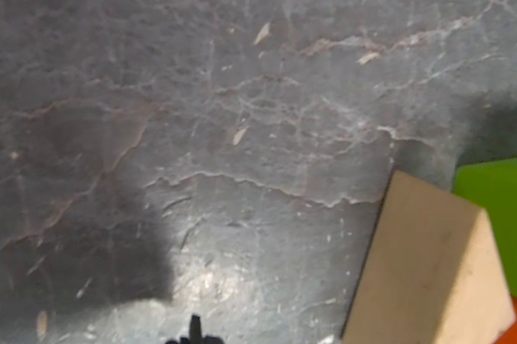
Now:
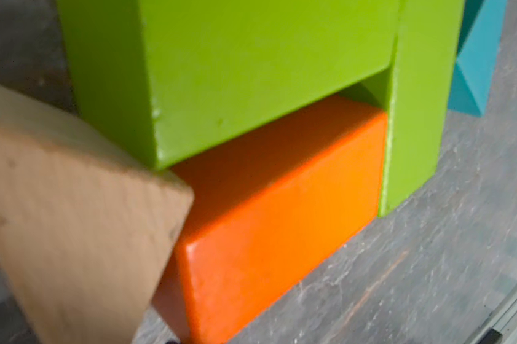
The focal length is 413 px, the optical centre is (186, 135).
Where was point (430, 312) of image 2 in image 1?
out of view
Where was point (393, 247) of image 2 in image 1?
out of view
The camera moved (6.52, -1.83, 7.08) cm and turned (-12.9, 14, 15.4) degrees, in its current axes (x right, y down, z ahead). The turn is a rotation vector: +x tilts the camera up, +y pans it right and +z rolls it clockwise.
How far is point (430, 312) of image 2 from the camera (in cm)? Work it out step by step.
Same point in image 1: out of view, so can't triangulate
Depth by eye ≈ 27.2 cm
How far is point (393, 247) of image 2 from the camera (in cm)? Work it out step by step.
Same point in image 1: out of view, so can't triangulate
Depth by eye ≈ 20.0 cm
